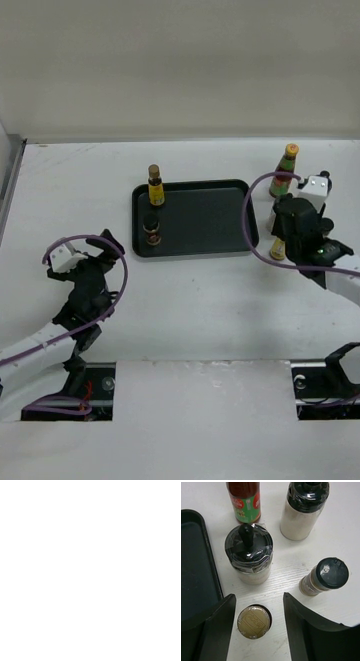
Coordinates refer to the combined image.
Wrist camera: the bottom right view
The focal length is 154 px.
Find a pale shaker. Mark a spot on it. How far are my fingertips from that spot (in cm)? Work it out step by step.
Where the fingertips would meet: pixel (259, 596), depth ≈ 14.9 cm
Pale shaker: pixel (248, 553), depth ≈ 18.4 cm
Forward = object depth − fingertip depth = 18.4 − 14.9 = 3.5 cm
Right of the fingertips ≈ -1.3 cm
Down from the fingertips ≈ -4.7 cm
Distance = √(forward² + right² + down²) = √(3.5² + (-1.3)² + (-4.7)²) = 6.0 cm
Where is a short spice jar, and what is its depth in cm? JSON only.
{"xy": [325, 576], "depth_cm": 18.7}
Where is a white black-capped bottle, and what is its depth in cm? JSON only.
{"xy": [304, 509], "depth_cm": 22.1}
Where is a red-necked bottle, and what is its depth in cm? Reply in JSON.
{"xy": [243, 502], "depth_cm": 24.8}
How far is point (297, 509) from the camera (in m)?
0.226
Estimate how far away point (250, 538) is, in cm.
16.8
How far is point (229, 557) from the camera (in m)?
0.189
